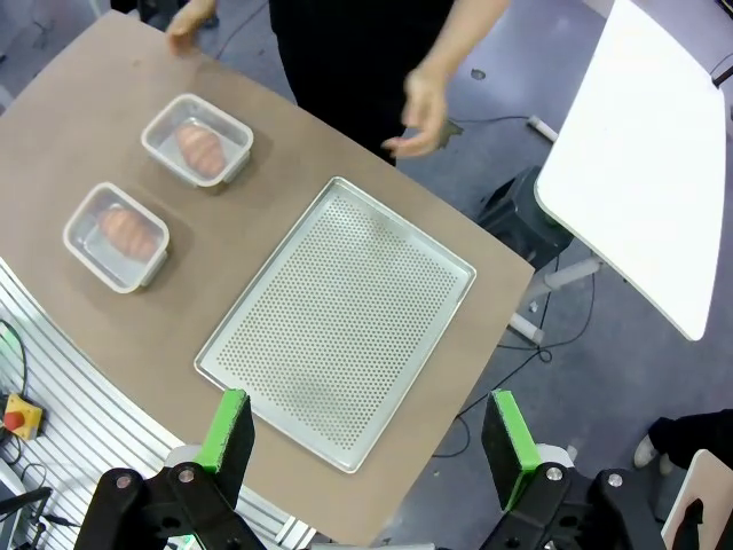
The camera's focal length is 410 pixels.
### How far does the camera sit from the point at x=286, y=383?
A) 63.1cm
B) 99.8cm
A) 63.1cm

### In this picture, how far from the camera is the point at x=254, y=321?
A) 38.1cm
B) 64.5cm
B) 64.5cm

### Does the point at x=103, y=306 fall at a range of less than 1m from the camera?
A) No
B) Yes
B) Yes

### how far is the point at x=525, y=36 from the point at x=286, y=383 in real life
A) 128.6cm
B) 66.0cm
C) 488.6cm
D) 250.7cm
D) 250.7cm

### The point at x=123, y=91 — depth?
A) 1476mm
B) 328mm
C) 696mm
C) 696mm

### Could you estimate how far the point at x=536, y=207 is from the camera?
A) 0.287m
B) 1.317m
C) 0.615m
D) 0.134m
B) 1.317m

